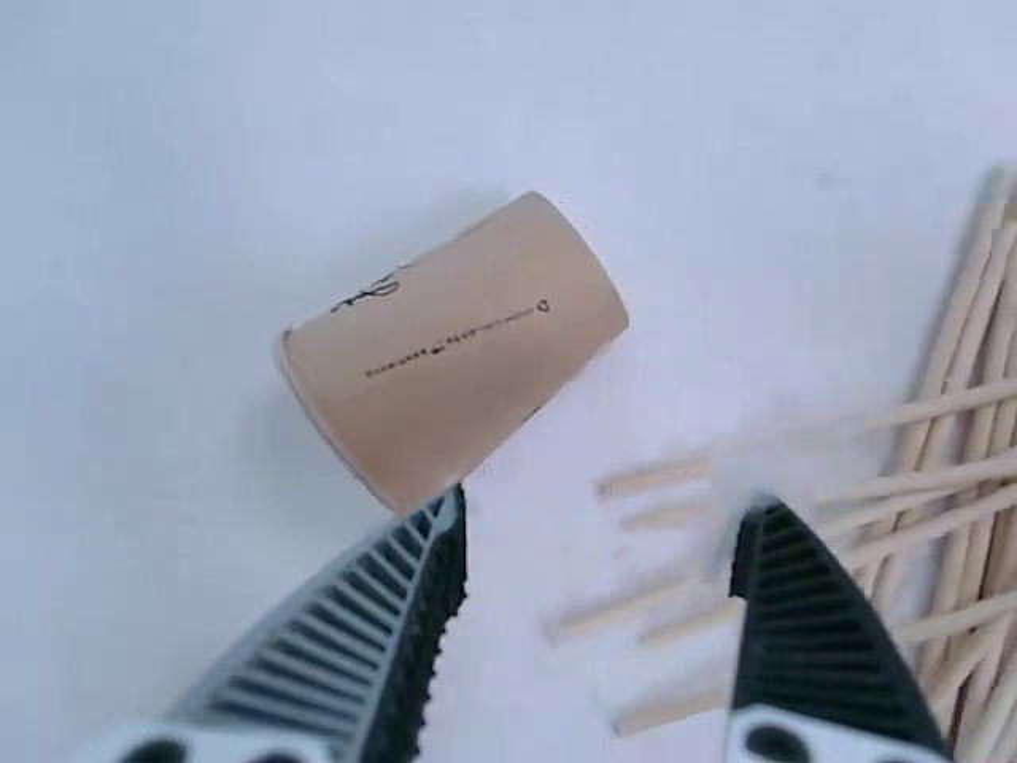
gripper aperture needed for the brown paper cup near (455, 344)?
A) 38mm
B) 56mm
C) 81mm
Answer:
B
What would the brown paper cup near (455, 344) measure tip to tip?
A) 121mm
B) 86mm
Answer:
B
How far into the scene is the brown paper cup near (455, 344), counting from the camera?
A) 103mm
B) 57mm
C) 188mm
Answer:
C
